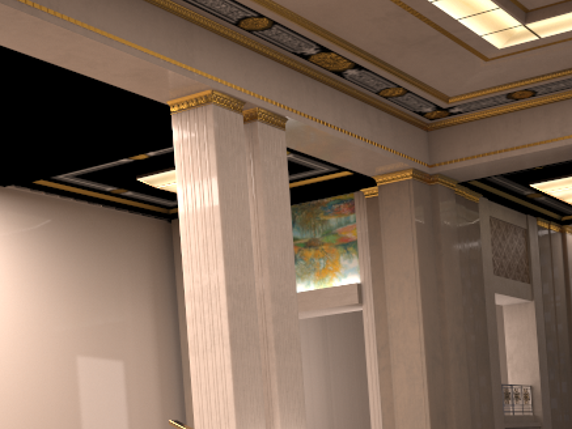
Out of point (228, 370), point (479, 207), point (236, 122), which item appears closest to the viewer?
point (228, 370)

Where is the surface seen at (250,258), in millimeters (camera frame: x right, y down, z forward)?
(-489, 609, 16278)

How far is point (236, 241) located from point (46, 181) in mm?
6043

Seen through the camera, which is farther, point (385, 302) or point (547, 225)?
point (547, 225)

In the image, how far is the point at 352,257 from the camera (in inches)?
876

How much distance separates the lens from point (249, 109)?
17.1 meters

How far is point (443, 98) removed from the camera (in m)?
20.2

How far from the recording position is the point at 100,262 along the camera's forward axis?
22.2m

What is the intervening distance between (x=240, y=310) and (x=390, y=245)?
18.8 ft

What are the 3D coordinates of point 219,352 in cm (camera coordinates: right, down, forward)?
(-91, 184, 1559)

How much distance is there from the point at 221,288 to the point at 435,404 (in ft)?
20.4

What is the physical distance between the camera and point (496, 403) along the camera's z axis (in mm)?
22511

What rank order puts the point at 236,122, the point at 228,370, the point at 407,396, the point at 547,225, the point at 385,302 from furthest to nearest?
the point at 547,225, the point at 385,302, the point at 407,396, the point at 236,122, the point at 228,370

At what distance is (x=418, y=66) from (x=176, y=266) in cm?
733

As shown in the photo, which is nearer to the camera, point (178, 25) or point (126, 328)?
point (178, 25)

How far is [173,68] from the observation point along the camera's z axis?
1544 cm

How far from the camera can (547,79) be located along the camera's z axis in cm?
1939

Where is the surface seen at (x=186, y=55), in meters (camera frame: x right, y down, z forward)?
(-1.25, -1.98, 15.72)

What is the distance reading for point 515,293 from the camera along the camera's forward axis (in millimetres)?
24255

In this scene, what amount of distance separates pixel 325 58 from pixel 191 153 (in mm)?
2843

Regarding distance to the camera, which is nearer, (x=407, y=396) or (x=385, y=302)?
(x=407, y=396)

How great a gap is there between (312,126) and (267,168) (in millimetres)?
1374

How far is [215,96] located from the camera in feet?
53.3
